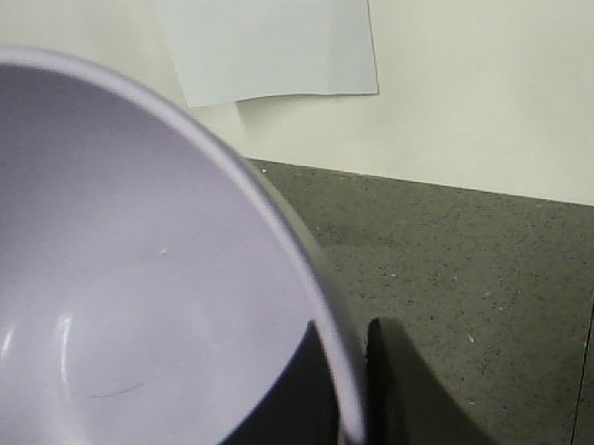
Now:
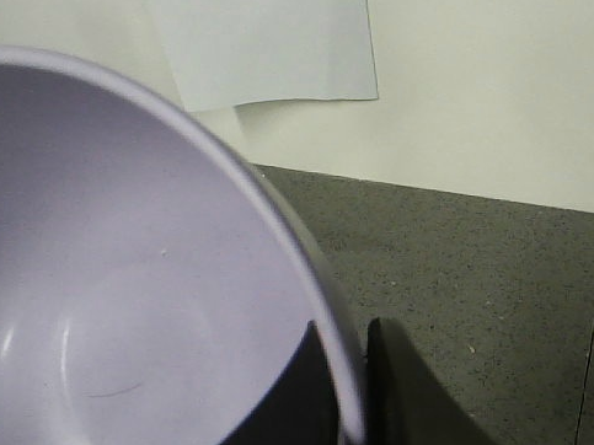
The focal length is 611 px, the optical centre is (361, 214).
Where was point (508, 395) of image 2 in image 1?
[507, 383]
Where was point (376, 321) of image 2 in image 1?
on the gripper
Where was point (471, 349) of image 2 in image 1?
[471, 339]
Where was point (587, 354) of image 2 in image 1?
[585, 344]
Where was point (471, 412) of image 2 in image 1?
[471, 400]
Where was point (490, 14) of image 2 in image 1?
[488, 9]
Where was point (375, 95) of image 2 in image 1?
[376, 90]
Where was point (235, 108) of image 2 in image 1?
[237, 104]
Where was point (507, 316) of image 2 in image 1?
[506, 307]
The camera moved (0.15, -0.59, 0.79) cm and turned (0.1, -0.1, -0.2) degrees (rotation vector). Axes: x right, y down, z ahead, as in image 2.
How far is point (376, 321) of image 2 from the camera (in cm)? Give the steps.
In image 1: it moves with the camera, so can't triangulate
Depth by eye ≈ 11.5 cm
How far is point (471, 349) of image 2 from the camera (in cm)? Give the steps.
In image 1: (471, 339)
Lens distortion: small
Without the rotation = (471, 339) rotated by (-0.1, 0.1, 0.2) degrees = (472, 341)
Shift in y = 341 - 349 = -8 px, too small to triangulate
Depth by eye ≈ 54.5 cm
